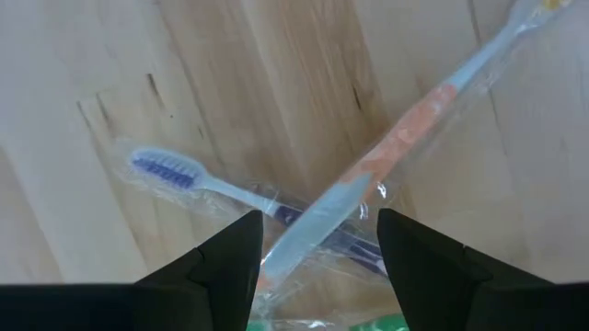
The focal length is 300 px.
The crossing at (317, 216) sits 12.3 cm from the camera.
